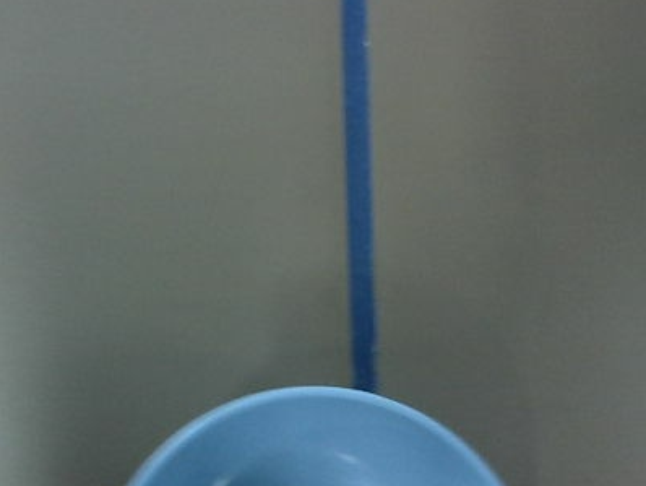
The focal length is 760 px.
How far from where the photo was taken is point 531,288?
0.276 metres

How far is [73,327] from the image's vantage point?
255mm

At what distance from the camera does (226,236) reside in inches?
10.27

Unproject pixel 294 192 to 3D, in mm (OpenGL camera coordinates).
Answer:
(-10, 17, -264)

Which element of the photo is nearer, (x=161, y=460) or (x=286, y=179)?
(x=161, y=460)

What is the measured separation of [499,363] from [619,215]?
69 millimetres

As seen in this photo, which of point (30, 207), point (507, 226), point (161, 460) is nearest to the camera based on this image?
point (161, 460)

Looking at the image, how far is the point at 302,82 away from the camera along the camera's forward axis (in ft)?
0.862

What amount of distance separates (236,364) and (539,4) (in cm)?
16.5

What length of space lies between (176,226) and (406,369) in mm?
95

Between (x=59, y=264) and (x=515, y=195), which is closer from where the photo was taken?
(x=59, y=264)

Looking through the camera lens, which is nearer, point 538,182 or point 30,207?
point 30,207

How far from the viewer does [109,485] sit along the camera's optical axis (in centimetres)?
25.8

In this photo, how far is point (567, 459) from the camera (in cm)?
28.0

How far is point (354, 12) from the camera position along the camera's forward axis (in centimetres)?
26.4

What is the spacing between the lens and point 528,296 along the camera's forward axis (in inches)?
10.85

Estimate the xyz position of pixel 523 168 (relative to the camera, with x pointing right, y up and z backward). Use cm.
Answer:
(7.1, 2.7, -27.4)

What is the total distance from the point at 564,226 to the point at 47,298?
0.183 m

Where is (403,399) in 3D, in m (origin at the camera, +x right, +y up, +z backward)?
(0.029, -0.056, -0.271)

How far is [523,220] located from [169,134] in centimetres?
12.8

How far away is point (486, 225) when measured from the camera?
10.74 inches

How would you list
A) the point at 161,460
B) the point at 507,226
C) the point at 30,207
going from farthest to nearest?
1. the point at 507,226
2. the point at 30,207
3. the point at 161,460

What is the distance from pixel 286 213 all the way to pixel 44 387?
0.334 feet
